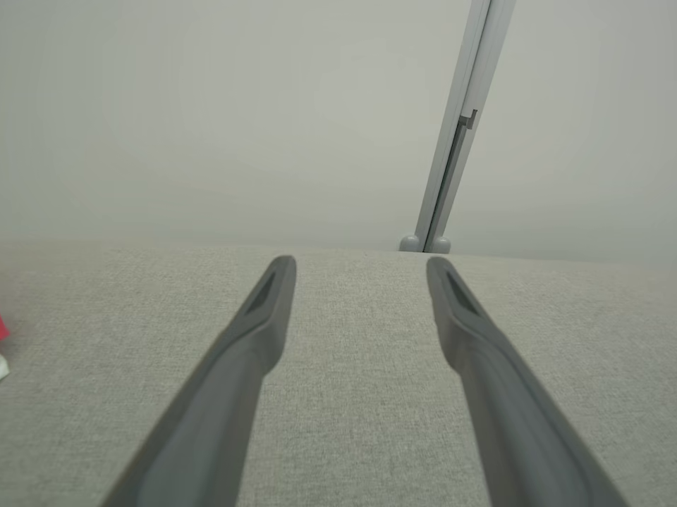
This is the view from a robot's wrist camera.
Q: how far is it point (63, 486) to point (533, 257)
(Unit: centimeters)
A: 82.1 cm.
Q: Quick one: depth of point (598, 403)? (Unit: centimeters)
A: 22.9 cm.
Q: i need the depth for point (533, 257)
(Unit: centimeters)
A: 74.7 cm.
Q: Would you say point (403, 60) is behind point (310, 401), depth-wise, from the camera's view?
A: Yes.
